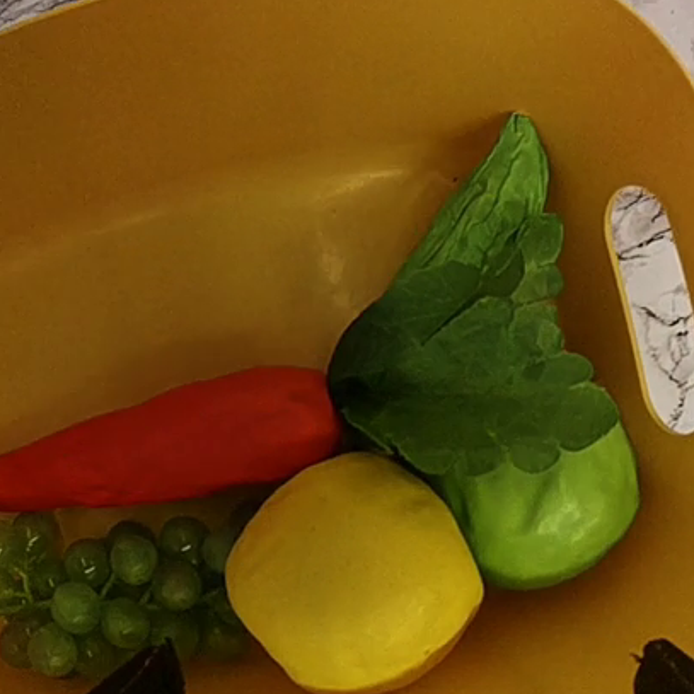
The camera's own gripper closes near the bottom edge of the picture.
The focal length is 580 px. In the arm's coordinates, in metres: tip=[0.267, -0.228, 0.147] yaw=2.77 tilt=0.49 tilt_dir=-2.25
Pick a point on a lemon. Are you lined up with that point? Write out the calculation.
Lemon: at (353, 580)
Going straight down, the gripper lands at: (374, 590)
Gap right in the image: about -0.005 m
Gap up in the image: about 0.002 m
Image right, in the arm's axes = (cos(yaw), sin(yaw)) = (cos(2.77), sin(2.77)) = (-0.932, 0.363)
Image up, in the arm's axes = (-sin(yaw), cos(yaw)) = (-0.363, -0.932)
Move = gap right * image right + gap up * image up = -0.005 * (-0.932, 0.363) + 0.002 * (-0.363, -0.932) = (0.004, -0.004) m
Goal = tip + move = (0.267, -0.228) + (0.004, -0.004) = (0.271, -0.232) m
Length of the move = sqrt(0.004^2 + (-0.004)^2) = 0.006 m
Lined up (within 0.02 m)? 0.006 < 0.02, so yes
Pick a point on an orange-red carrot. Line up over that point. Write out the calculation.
Orange-red carrot: at (251, 427)
Going straight down, the gripper lands at: (374, 590)
Gap right in the image: about -0.035 m
Gap up in the image: about 0.043 m
Image right, in the arm's axes = (cos(yaw), sin(yaw)) = (cos(2.77), sin(2.77)) = (-0.932, 0.363)
Image up, in the arm's axes = (-sin(yaw), cos(yaw)) = (-0.363, -0.932)
Move = gap right * image right + gap up * image up = -0.035 * (-0.932, 0.363) + 0.043 * (-0.363, -0.932) = (0.017, -0.053) m
Goal = tip + move = (0.267, -0.228) + (0.017, -0.053) = (0.284, -0.281) m
Length of the move = sqrt(0.017^2 + (-0.053)^2) = 0.056 m
Lined up before the move (within 0.02 m)? 0.056 >= 0.02, so no
